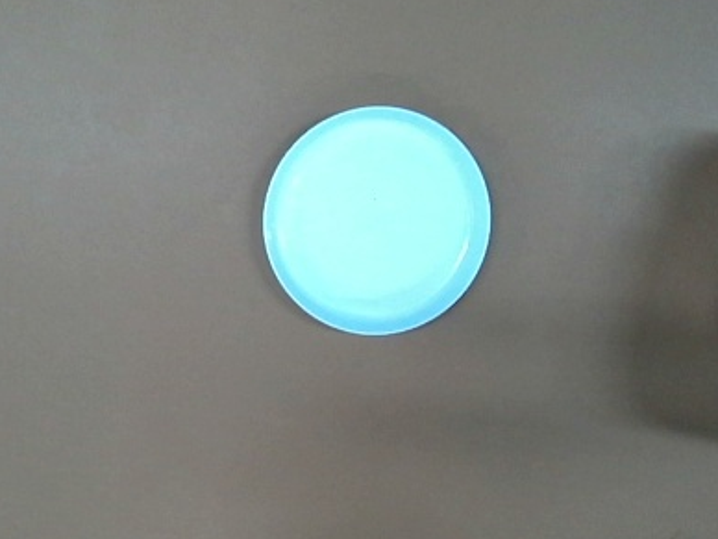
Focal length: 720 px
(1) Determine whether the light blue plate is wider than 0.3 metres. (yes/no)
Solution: No.
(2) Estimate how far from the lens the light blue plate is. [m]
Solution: ~0.601 metres.
